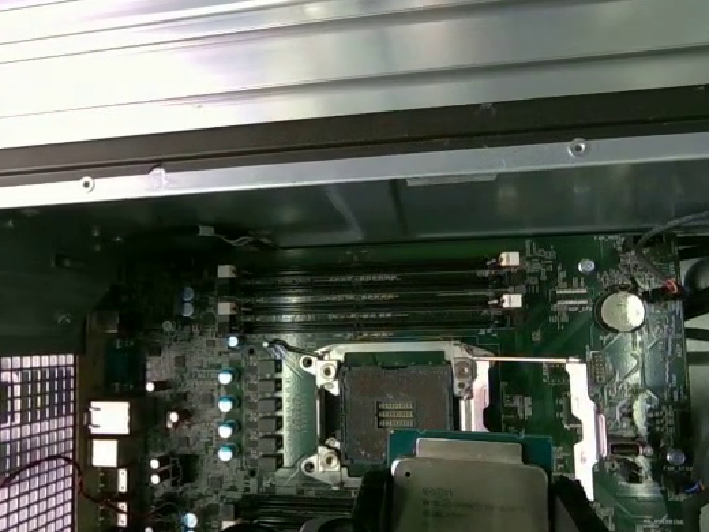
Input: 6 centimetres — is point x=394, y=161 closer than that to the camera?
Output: nope
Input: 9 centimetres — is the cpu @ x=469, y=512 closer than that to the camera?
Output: nope
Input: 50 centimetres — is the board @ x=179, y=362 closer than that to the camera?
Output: yep
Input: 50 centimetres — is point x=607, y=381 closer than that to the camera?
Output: yep
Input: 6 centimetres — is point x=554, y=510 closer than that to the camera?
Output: nope
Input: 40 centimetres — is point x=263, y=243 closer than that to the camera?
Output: yep
